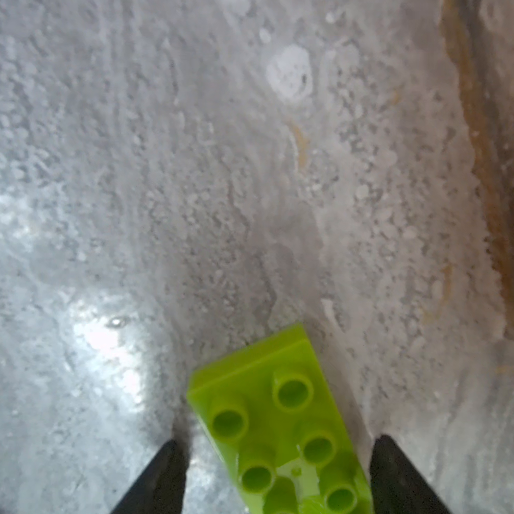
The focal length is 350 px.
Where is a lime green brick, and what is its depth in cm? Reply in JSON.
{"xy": [260, 397], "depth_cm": 8.4}
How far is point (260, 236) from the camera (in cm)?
8.4
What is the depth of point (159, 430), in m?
0.094
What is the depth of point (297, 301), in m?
0.089
